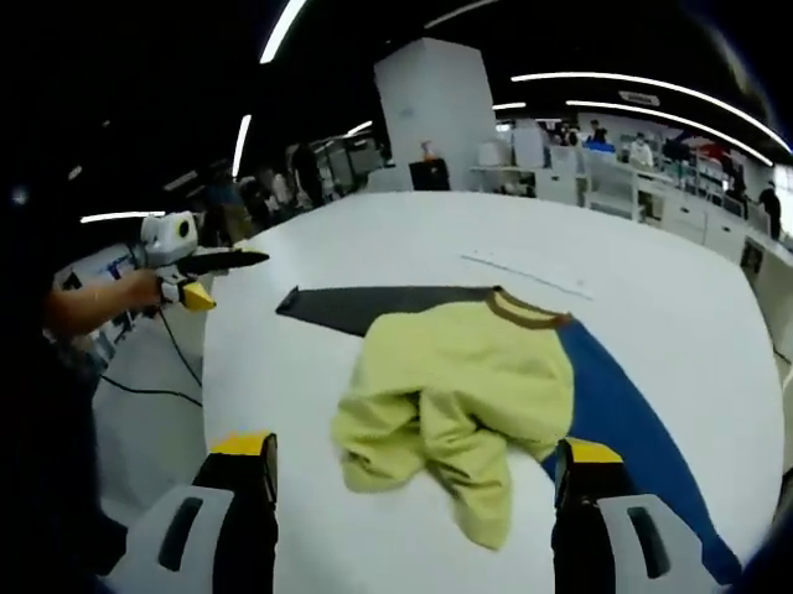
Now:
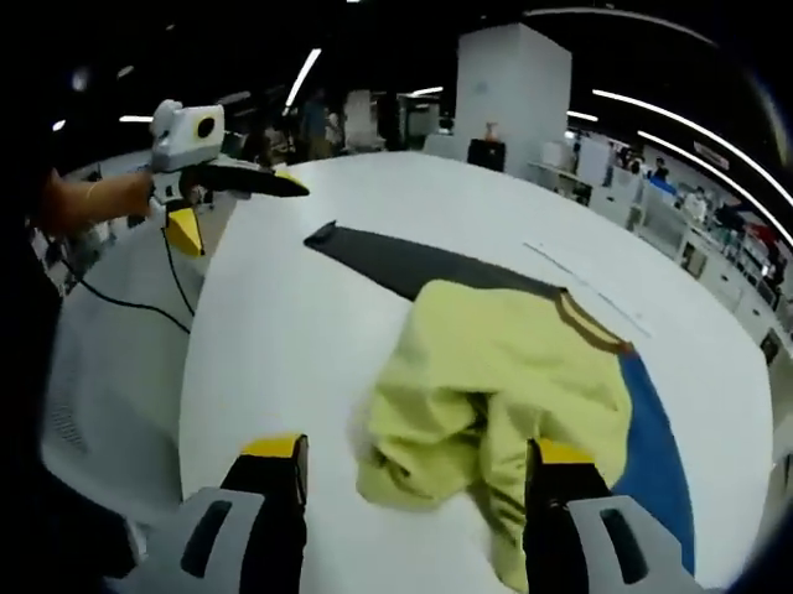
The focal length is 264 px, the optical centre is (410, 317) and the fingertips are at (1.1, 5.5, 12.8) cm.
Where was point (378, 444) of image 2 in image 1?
[345, 445]
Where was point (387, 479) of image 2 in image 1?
[360, 470]
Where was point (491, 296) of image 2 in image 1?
[429, 314]
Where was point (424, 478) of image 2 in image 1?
[383, 463]
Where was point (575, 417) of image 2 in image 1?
[511, 394]
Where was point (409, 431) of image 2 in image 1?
[365, 430]
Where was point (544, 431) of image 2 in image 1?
[472, 411]
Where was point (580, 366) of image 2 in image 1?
[514, 350]
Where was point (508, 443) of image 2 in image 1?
[437, 423]
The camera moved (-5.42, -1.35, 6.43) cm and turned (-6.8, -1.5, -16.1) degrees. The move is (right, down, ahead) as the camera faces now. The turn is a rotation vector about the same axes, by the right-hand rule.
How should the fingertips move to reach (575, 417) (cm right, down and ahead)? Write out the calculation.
Match in image 1: (511, 394)
Lens distortion: too large to triangulate
Depth by eye ~ 15.3 cm
Right of the camera ~ 11.9 cm
Down from the camera ~ 7.2 cm
Offset = (right, down, depth) - fingertips = (11.9, 7.2, 15.3) - (1.1, 5.5, 12.8) = (10.8, 1.7, 2.5) cm
Is that point where the fingertips would close? no
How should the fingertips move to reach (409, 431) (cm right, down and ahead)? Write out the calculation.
Match in image 1: (365, 430)
Lens distortion: too large to triangulate
Depth by eye ~ 15.7 cm
Right of the camera ~ 0.0 cm
Down from the camera ~ 7.2 cm
Offset = (right, down, depth) - fingertips = (0.0, 7.2, 15.7) - (1.1, 5.5, 12.8) = (-1.1, 1.7, 2.9) cm
Is that point where the fingertips would close? no
